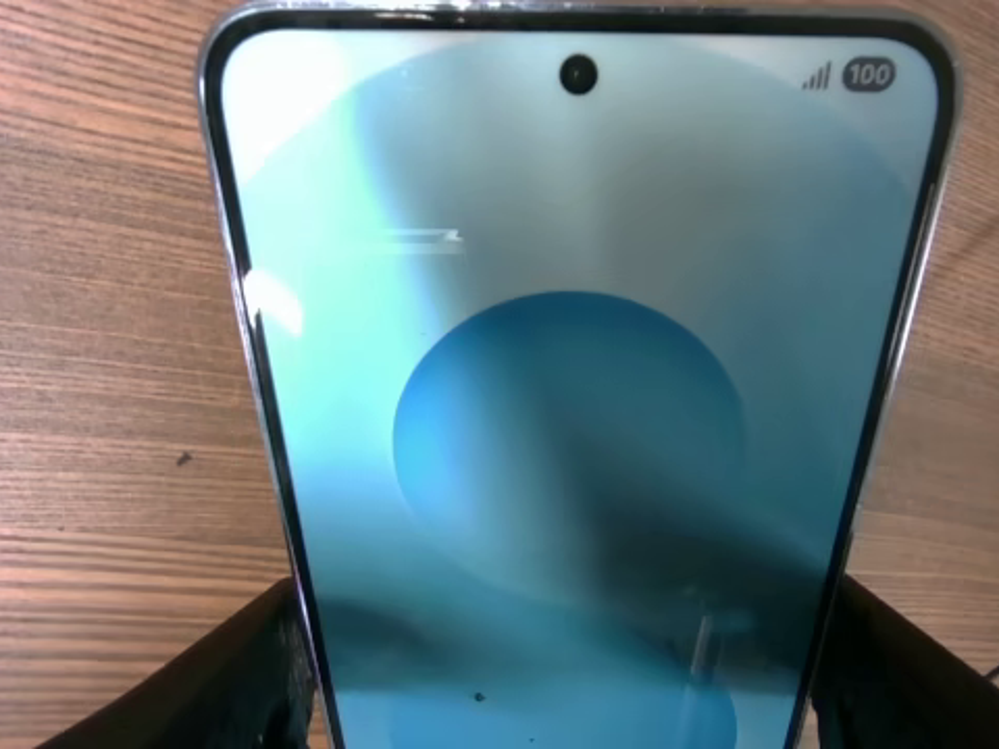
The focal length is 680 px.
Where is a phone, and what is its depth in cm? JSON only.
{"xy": [579, 209], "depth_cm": 7.1}
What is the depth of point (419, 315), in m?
0.075
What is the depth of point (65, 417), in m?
0.196
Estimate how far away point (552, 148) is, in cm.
6.9
